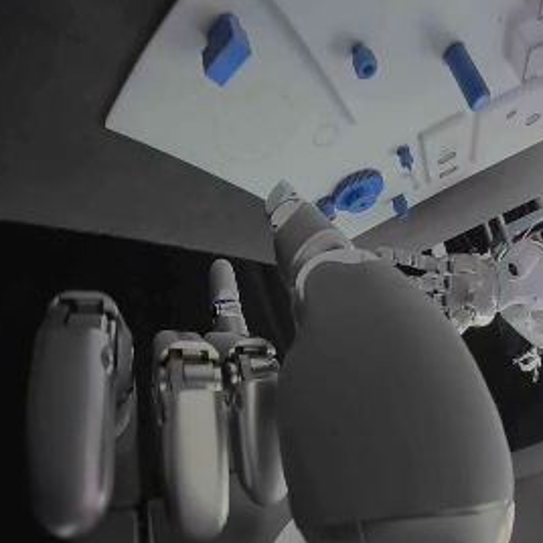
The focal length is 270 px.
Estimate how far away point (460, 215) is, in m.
0.53
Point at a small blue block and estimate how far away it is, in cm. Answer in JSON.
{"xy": [227, 47], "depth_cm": 9.7}
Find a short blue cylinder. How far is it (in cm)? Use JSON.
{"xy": [456, 57], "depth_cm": 12.5}
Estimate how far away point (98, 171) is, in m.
0.16
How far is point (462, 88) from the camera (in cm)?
12.8
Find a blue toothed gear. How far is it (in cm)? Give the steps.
Position in the image: (359, 189)
Edges: (334, 204), (381, 180)
Apparent size = sqrt((381 - 334)^2 + (204 - 180)^2) = 53 px
Real size: about 5.7 cm
Distance = focal length * real size / apparent size = 270 * 5.7 / 53 = 29.0 cm
